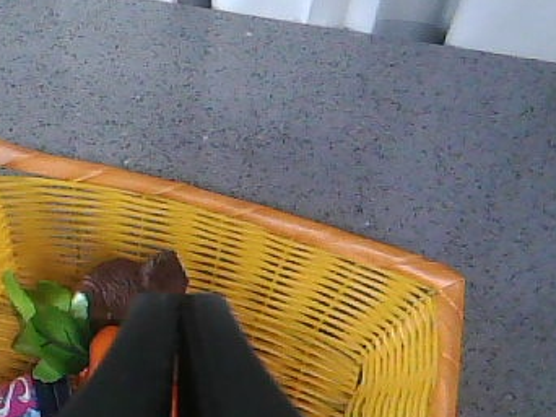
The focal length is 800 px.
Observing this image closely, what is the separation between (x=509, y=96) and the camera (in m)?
0.605

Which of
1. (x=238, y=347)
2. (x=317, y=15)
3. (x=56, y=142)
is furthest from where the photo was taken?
(x=317, y=15)

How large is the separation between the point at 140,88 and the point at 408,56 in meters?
0.203

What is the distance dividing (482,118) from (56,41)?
314 millimetres

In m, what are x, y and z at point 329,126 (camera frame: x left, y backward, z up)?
(-0.036, -0.569, 0.058)

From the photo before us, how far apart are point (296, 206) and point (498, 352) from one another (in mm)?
147

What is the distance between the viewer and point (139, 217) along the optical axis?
0.453 m

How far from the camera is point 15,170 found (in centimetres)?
44.4

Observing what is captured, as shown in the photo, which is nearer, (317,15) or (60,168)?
(60,168)

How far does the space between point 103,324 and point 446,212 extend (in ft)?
0.806

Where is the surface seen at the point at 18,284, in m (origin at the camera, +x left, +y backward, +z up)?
(0.130, -0.395, -0.039)

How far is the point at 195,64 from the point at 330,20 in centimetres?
11.4

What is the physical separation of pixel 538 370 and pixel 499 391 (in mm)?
29

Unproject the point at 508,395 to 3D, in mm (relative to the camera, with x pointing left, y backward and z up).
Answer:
(-128, -485, -105)

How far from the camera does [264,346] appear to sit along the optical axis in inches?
18.53

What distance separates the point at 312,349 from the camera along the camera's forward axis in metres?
0.473

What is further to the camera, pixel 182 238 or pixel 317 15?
pixel 317 15

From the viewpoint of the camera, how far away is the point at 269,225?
44.7cm

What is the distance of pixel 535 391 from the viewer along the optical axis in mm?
489

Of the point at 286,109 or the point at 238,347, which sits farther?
the point at 286,109

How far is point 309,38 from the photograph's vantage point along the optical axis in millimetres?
609

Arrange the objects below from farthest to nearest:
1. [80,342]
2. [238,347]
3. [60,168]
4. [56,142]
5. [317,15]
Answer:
[317,15] → [56,142] → [60,168] → [80,342] → [238,347]

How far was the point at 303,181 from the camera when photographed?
54.2 centimetres
